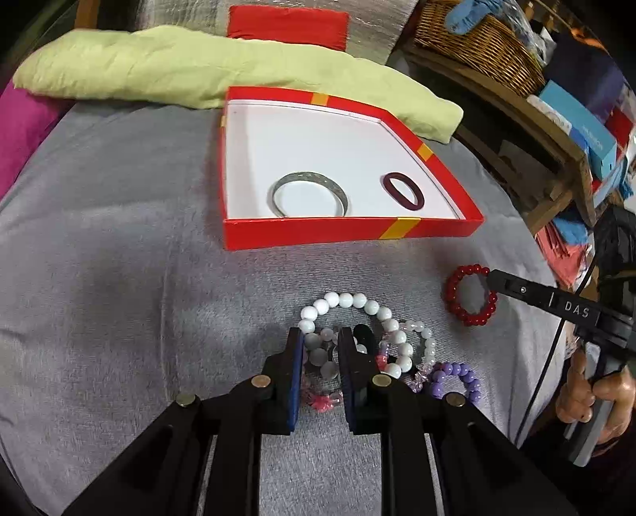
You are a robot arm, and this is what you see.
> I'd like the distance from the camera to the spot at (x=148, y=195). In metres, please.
about 0.160 metres
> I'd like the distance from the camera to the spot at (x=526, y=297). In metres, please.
about 0.146 metres
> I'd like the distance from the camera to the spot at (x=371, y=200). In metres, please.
about 0.219 metres
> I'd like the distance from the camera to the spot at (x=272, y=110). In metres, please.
about 0.278 metres
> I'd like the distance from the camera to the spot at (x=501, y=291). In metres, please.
about 0.169 metres
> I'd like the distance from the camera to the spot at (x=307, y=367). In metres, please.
about 0.128 metres
